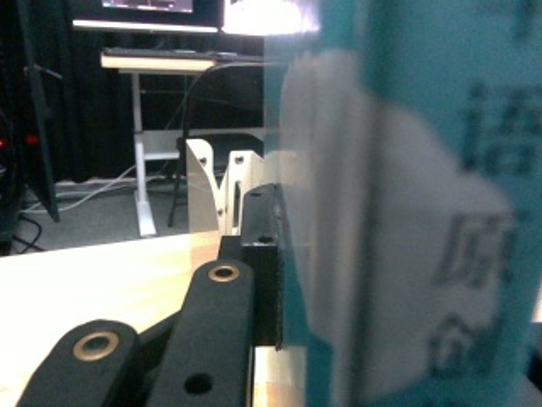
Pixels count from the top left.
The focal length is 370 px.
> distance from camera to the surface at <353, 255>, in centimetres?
Somewhere near 4.5 cm.
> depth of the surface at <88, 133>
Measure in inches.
The depth is 73.8 in.
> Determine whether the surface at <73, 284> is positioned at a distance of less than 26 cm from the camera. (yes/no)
No
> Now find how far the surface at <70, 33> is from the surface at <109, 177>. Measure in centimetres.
approx 72.9 cm
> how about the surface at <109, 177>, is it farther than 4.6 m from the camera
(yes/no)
No
